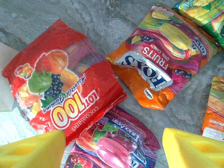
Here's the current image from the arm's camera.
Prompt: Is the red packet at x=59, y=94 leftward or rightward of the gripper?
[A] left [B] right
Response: [A] left

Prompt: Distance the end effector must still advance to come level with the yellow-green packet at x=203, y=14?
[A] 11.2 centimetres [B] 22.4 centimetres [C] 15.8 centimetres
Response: [C] 15.8 centimetres

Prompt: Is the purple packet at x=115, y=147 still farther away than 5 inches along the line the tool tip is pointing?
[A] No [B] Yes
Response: [A] No

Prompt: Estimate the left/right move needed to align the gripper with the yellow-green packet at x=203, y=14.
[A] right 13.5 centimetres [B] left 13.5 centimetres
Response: [A] right 13.5 centimetres

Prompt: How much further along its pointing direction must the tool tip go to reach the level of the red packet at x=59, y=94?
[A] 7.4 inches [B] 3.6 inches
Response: [B] 3.6 inches

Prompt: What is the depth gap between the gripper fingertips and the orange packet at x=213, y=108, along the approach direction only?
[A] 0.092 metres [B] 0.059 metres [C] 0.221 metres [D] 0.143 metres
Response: [A] 0.092 metres

